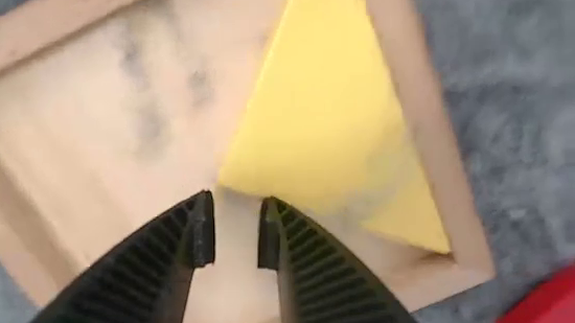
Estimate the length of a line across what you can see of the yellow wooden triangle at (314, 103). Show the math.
Actual size ≈ 4.2 cm
Edge pixels: (237, 131), (390, 77)
Size in pixels = √((390 − 237)² + (131 − 77)²) = 162 px
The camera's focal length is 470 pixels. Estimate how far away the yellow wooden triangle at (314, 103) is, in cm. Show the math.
Distance = focal length × actual size / size in pixels = 470 × 4.2 / 162 = 12.2 cm
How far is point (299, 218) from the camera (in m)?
0.115
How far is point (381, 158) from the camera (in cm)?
12.8
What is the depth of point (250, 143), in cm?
12.6
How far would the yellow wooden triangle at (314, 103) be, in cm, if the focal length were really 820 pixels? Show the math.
Distance = focal length × actual size / size in pixels = 820 × 4.2 / 162 = 21.3 cm
